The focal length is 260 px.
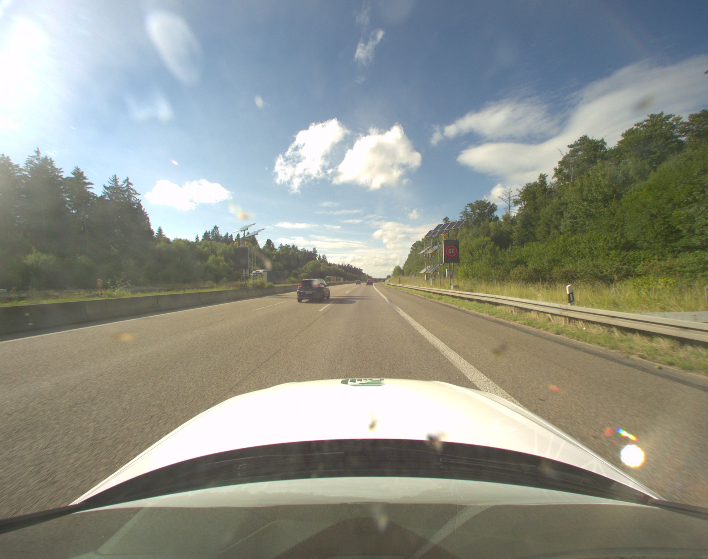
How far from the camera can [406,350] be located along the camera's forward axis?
5708 mm

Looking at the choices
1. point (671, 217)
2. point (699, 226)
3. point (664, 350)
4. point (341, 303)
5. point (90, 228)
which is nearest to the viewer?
point (664, 350)

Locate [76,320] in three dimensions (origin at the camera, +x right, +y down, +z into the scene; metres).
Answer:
(-10.41, 1.53, 9.76)

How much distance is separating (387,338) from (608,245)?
29001 millimetres

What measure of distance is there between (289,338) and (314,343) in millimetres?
931

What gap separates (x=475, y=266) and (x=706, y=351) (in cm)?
3386

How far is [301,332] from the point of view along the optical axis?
7799 mm

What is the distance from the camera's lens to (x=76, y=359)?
207 inches

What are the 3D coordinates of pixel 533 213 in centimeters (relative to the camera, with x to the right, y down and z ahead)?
(3257, -1190, 4937)

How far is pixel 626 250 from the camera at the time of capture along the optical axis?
22.6 m

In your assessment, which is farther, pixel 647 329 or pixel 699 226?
pixel 699 226

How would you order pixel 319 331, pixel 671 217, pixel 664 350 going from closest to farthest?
pixel 664 350, pixel 319 331, pixel 671 217

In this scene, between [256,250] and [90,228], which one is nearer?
[256,250]

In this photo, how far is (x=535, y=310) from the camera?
887 centimetres

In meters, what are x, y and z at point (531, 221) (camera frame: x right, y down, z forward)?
(32.08, -10.35, 49.24)

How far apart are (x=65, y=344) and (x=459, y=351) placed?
9352 mm

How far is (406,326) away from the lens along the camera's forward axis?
8.62 m

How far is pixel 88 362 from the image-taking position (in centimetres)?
501

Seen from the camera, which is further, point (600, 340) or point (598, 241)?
point (598, 241)

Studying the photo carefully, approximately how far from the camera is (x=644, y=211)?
2385 centimetres

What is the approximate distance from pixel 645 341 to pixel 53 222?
9551 cm

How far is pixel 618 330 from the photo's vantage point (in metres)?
6.08

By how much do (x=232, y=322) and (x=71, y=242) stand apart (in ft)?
293
